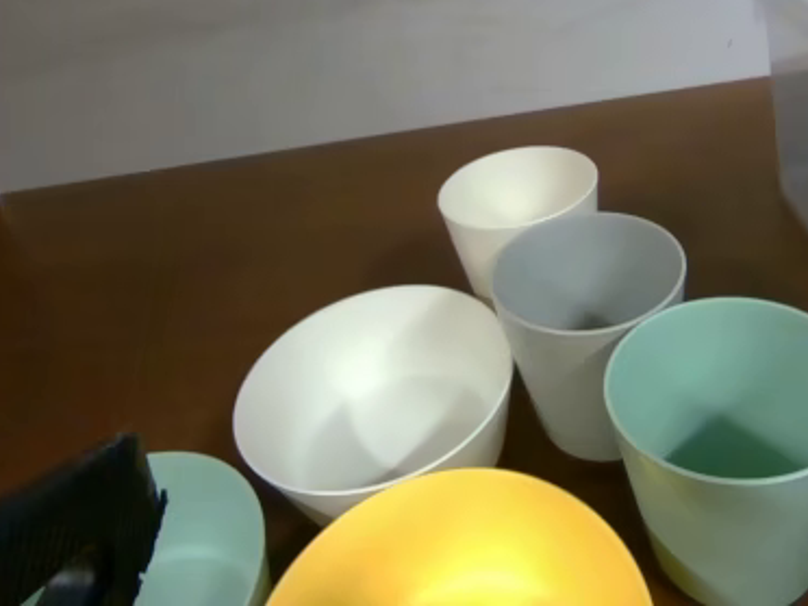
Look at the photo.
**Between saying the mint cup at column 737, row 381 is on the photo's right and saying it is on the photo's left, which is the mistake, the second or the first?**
the second

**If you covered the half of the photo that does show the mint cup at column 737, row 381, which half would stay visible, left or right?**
left

